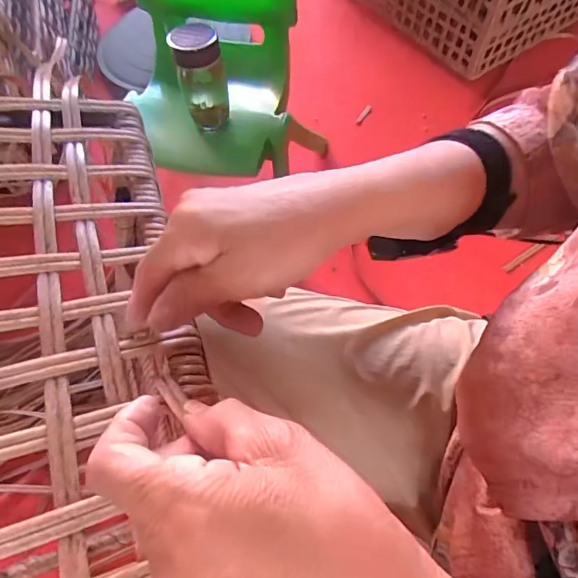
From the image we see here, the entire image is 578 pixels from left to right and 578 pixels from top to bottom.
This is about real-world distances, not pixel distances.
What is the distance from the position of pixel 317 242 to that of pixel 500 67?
1.47 metres

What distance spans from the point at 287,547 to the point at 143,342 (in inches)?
5.91

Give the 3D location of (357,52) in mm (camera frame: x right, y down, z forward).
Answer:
(239, -826, 1593)

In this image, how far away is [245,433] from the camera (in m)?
0.19

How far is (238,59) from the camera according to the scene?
0.95 m

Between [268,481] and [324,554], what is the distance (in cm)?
3.1

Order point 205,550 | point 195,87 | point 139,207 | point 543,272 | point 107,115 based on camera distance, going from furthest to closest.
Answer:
1. point 195,87
2. point 107,115
3. point 139,207
4. point 543,272
5. point 205,550

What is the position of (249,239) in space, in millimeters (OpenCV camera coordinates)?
(-20, -25, 226)

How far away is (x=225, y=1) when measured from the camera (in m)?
0.83

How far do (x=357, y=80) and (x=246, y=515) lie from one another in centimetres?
163.8

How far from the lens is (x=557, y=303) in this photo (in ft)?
0.67

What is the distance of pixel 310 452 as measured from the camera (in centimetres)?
18.3

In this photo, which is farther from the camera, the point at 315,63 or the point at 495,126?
the point at 315,63

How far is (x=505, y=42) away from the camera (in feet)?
4.33

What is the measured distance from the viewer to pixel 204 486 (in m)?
0.16

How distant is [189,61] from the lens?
2.410ft

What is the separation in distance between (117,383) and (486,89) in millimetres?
1457

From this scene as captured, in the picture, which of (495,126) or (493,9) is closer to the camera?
(495,126)

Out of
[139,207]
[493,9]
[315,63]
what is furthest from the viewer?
[315,63]

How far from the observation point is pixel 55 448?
230 mm

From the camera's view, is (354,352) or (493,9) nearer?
(354,352)

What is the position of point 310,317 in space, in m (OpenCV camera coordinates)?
(0.018, 0.024, 0.395)

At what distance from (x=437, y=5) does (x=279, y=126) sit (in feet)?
2.96
